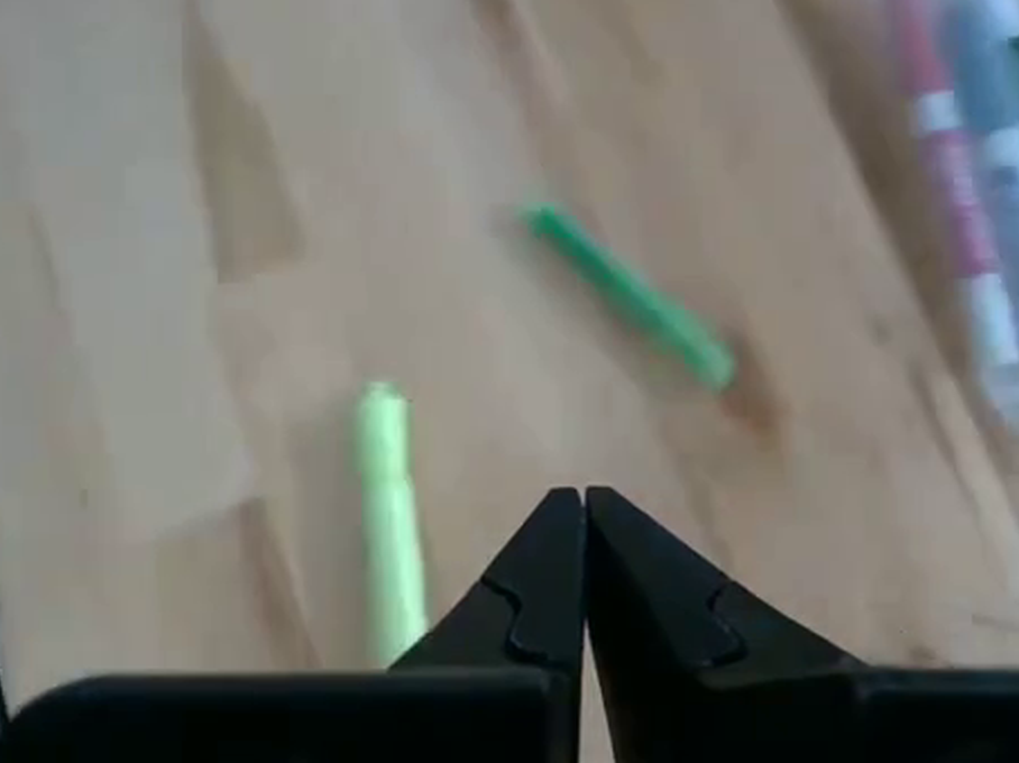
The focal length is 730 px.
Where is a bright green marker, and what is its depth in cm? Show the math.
Location: (636, 299)
Edge pixels: (535, 206), (733, 379)
Span in the image = √((733 - 535)² + (379 - 206)²) = 263 px
Physical span ≈ 8.5 cm
Depth = focal length × physical span / span in the image = 730 × 8.5 / 263 = 23.6 cm
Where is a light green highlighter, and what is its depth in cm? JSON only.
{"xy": [382, 414], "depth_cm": 21.5}
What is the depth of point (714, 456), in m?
0.230
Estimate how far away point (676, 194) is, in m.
0.243
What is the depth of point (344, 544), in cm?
22.5
